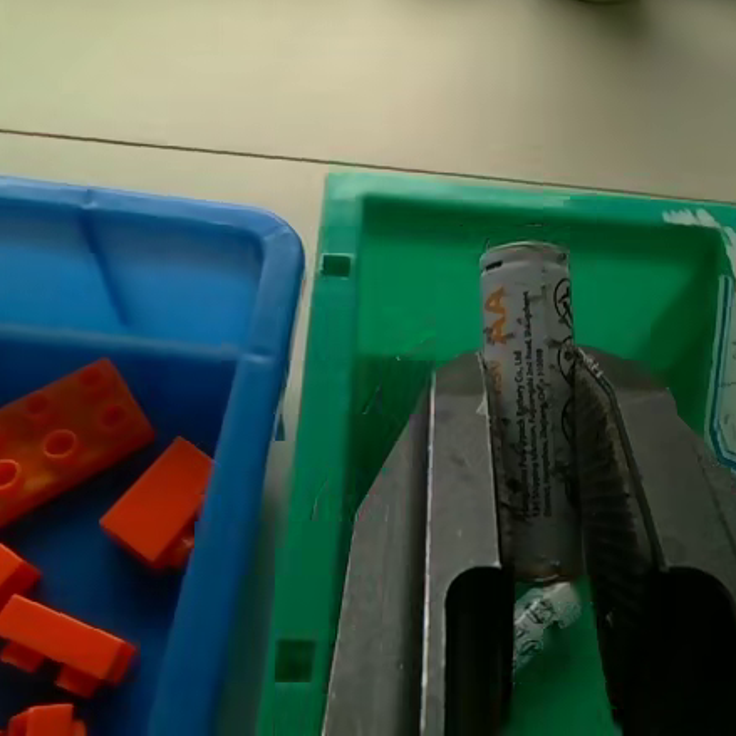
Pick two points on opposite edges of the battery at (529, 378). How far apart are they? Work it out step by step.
True size: about 4.5 cm
Edges: (525, 242), (536, 580)
Size in pixels = sqrt((536 - 525)^2 + (580 - 242)^2) = 338 px
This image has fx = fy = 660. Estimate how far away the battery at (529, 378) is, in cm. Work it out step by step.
Depth = focal length * true size / size in pixels = 660 * 4.5 / 338 = 8.8 cm
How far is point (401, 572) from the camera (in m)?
0.059
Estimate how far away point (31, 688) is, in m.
0.163
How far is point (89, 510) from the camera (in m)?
0.190
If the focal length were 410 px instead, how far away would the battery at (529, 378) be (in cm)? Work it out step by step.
Depth = focal length * true size / size in pixels = 410 * 4.5 / 338 = 5.5 cm
